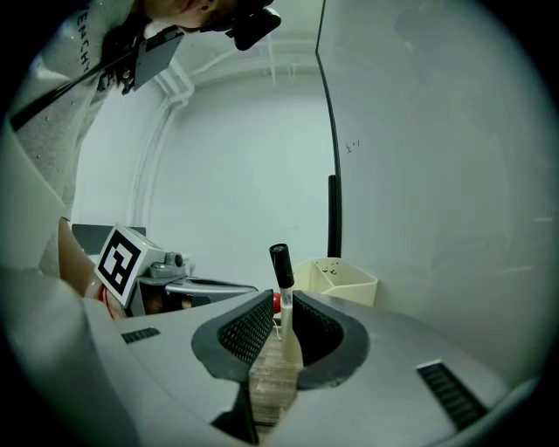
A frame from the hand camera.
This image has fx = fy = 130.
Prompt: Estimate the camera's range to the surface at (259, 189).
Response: 134.2 cm

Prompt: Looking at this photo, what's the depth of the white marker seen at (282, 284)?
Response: 10.3 cm

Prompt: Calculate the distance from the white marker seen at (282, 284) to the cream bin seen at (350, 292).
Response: 7.5 cm

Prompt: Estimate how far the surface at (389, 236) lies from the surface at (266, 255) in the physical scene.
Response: 128.3 cm

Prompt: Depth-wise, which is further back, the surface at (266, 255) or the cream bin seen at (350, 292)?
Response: the surface at (266, 255)

